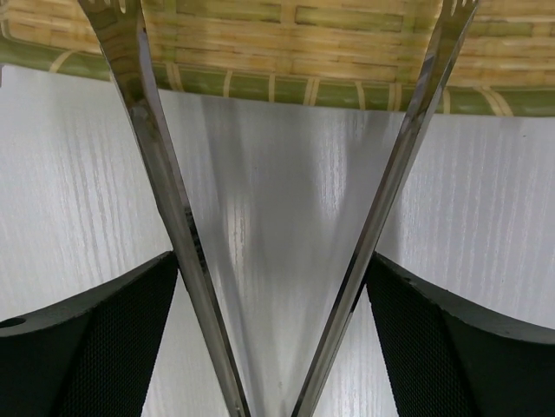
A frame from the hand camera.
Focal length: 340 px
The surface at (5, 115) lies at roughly 14 cm from the camera.
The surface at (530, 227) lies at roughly 14 cm from the camera.
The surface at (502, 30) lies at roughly 11 cm from the camera.
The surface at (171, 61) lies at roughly 12 cm from the camera.
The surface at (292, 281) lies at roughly 15 cm from the camera.
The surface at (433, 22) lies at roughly 12 cm from the camera.
